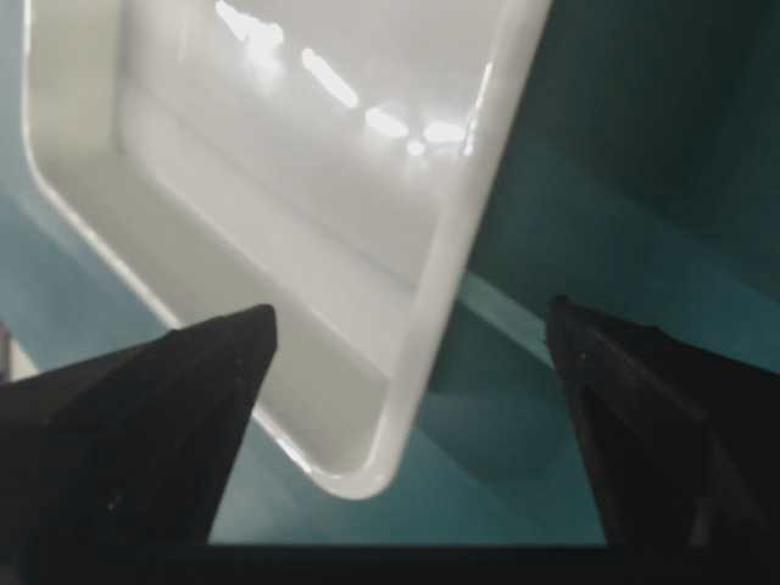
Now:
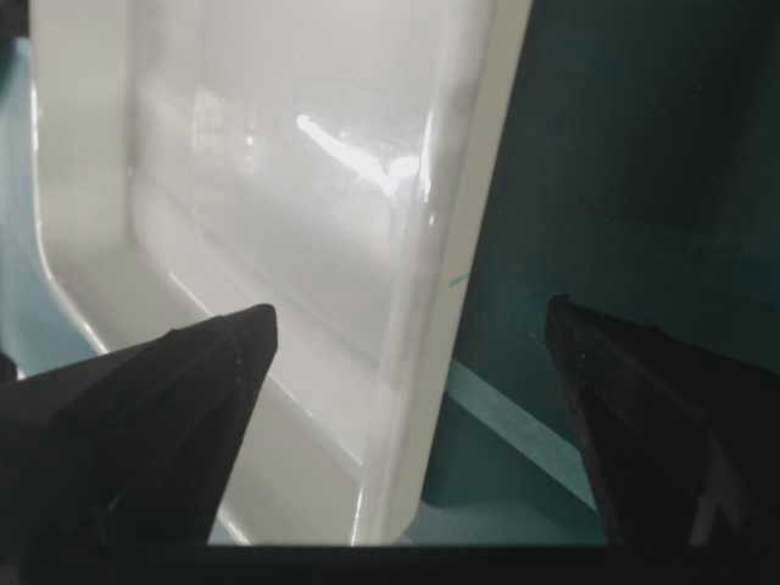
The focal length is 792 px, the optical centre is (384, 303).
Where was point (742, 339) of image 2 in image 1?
[719, 256]
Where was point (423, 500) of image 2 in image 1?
[429, 388]
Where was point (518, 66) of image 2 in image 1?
[545, 22]
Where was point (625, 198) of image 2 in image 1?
[632, 140]
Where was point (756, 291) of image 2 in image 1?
[733, 220]
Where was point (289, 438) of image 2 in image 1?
[295, 336]
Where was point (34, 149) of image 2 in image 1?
[25, 51]
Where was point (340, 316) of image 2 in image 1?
[353, 228]
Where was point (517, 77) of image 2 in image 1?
[543, 31]
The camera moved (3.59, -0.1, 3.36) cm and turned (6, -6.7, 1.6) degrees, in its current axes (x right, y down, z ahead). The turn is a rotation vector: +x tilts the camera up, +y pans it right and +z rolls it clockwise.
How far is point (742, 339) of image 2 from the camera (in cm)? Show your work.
In image 1: (719, 256)
Lens distortion: small
With the camera's turn undone = (719, 256) rotated by (-6, 6.7, -1.6) degrees = (834, 328)
Shift in x = 834 − 742 = 92 px
Pixels from centre = 834 − 384 = 450 px
Depth = (focal length × move right − pixels from centre × move ahead) / shift = (792 × 3.59 − 450 × 3.36) / 92 = (2843.28 − 1512) / 92 = 1331.28 / 92 = 14.5 cm
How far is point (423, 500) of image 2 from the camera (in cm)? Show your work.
In image 1: (429, 388)
Lens distortion: small
With the camera's turn undone = (429, 388) rotated by (-6, 6.7, -1.6) degrees = (528, 472)
Shift in x = 528 − 423 = 105 px
Pixels from centre = 528 − 384 = 144 px
Depth = (focal length × move right − pixels from centre × move ahead) / shift = (792 × 3.59 − 144 × 3.36) / 105 = (2843.28 − 483.84) / 105 = 2359.44 / 105 = 22.5 cm
